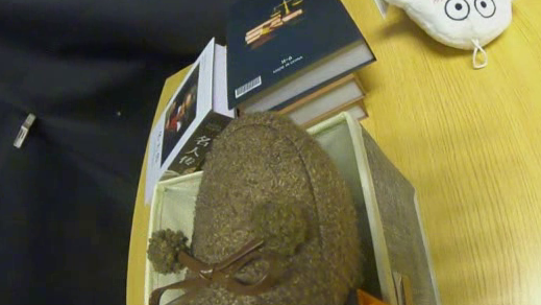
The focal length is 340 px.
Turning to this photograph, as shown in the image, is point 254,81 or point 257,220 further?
point 254,81

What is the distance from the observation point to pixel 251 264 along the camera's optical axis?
0.12 metres

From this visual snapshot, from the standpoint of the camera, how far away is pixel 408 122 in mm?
376

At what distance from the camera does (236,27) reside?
48.1 cm

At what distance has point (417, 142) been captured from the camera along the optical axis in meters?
0.36

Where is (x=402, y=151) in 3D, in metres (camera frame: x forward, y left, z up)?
(0.363, -0.148, 0.001)

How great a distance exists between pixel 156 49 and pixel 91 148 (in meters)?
0.41

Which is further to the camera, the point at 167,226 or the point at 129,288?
the point at 129,288

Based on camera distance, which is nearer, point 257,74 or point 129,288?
point 257,74

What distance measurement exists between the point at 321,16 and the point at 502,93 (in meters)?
0.24

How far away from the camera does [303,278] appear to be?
0.12 meters

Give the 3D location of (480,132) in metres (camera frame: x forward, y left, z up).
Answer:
(0.314, -0.221, 0.026)

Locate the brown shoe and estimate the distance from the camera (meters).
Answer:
(272, 229), 0.127 meters

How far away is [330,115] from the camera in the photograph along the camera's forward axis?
402mm

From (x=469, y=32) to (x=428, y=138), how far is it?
151 mm

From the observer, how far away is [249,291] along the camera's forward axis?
0.377 ft

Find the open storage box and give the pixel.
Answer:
[392, 208]

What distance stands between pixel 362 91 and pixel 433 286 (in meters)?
0.26

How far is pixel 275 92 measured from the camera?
369mm
